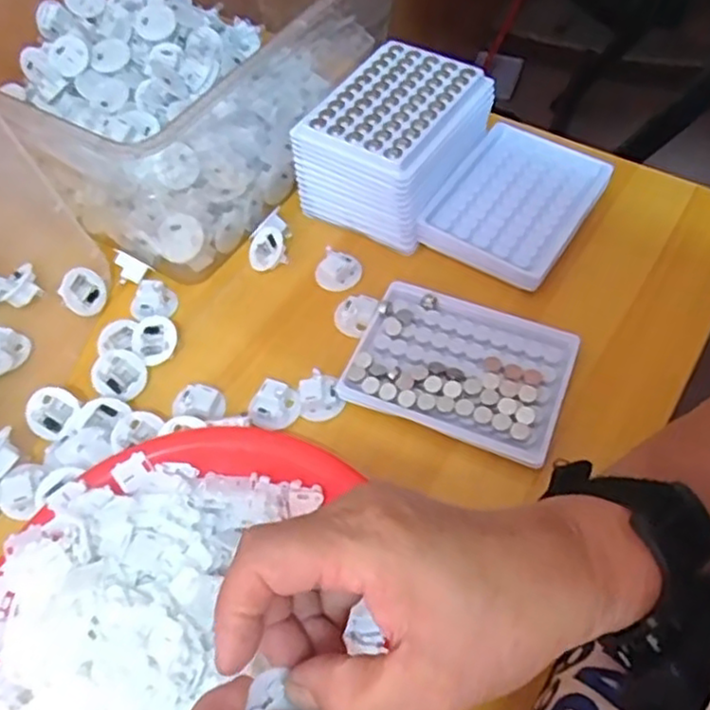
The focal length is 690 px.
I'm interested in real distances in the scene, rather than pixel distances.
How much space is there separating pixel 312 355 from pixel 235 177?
14.1 cm

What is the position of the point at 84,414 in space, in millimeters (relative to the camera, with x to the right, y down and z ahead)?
(-162, 36, 417)

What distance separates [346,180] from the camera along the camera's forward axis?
47.9cm

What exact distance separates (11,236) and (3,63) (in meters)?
0.188

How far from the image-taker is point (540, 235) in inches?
18.93

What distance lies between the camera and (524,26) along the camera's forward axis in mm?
1299

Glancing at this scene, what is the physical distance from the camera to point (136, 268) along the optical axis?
0.480 meters

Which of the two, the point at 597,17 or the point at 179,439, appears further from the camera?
the point at 597,17

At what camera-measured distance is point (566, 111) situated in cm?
129.2

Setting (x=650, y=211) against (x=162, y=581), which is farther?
(x=650, y=211)

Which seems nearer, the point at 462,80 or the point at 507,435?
the point at 507,435

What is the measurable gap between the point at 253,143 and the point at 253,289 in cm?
12.1

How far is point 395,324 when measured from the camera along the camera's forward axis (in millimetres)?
451

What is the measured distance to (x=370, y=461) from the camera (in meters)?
0.420

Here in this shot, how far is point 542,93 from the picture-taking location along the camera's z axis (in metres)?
1.387

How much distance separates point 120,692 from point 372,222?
0.325 m

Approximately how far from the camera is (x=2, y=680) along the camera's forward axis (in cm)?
33.6

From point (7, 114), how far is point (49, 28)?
0.225 m

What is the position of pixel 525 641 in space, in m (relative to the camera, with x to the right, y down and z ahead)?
(0.056, 0.094, 0.233)

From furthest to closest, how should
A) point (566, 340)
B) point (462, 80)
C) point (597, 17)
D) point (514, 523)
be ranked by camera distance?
point (597, 17) > point (462, 80) > point (566, 340) > point (514, 523)

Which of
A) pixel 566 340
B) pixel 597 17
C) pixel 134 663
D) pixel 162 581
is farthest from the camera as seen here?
pixel 597 17

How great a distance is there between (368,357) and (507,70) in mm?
1122

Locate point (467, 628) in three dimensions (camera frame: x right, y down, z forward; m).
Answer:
(0.036, 0.086, 0.224)
